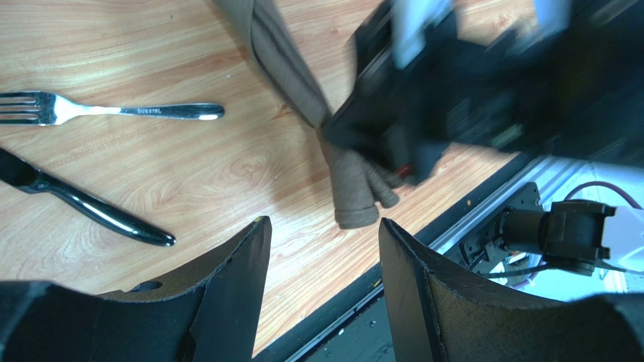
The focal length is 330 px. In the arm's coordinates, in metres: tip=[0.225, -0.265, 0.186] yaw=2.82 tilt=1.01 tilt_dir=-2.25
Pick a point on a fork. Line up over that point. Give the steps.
Fork: at (38, 108)
Spot straight below the gripper: (233, 211)
Gap right in the image: about -0.142 m
Gap up in the image: about 0.075 m
Image right, in the arm's axes = (cos(yaw), sin(yaw)) = (cos(2.82), sin(2.82)) = (-0.949, 0.316)
Image up, in the arm's axes = (-sin(yaw), cos(yaw)) = (-0.316, -0.949)
Move = gap right * image right + gap up * image up = -0.142 * (-0.949, 0.316) + 0.075 * (-0.316, -0.949) = (0.111, -0.116) m
New position = tip + move = (0.225, -0.265) + (0.111, -0.116) = (0.336, -0.381) m
Length of the move = sqrt(0.111^2 + (-0.116)^2) = 0.161 m
Lined up before moving (within 0.02 m)? 0.161 >= 0.02, so no
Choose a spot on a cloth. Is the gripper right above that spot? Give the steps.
Cloth: at (363, 184)
Spot straight below the gripper: (233, 211)
Gap right in the image: about 0.086 m
Gap up in the image: about 0.024 m
Image right, in the arm's axes = (cos(yaw), sin(yaw)) = (cos(2.82), sin(2.82)) = (-0.949, 0.316)
Image up, in the arm's axes = (-sin(yaw), cos(yaw)) = (-0.316, -0.949)
Move = gap right * image right + gap up * image up = 0.086 * (-0.949, 0.316) + 0.024 * (-0.316, -0.949) = (-0.089, 0.004) m
New position = tip + move = (0.225, -0.265) + (-0.089, 0.004) = (0.136, -0.261) m
Length of the move = sqrt((-0.089)^2 + 0.004^2) = 0.089 m
Lined up (within 0.02 m)? 0.089 >= 0.02, so no
